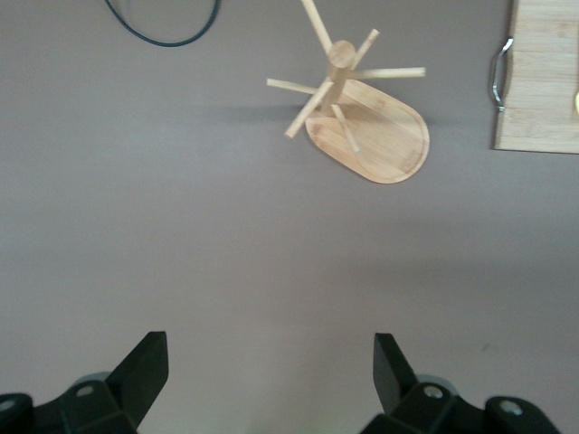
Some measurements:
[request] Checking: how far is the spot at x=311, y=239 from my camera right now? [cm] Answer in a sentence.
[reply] The estimated depth of the spot at x=311, y=239 from the camera is 63.4 cm.
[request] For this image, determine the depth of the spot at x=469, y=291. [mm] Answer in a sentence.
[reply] In camera coordinates, the spot at x=469, y=291 has a depth of 631 mm.
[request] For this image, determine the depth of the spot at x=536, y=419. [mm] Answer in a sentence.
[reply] Along the camera's viewing axis, the spot at x=536, y=419 is 92 mm out.
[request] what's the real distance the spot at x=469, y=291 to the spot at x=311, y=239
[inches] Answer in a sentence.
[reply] Taking depth into account, the spot at x=469, y=291 and the spot at x=311, y=239 are 11.9 in apart.
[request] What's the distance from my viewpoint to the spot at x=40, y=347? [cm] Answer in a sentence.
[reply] The z-distance from the camera to the spot at x=40, y=347 is 69.1 cm.
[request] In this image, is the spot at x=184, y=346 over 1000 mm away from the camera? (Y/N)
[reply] N
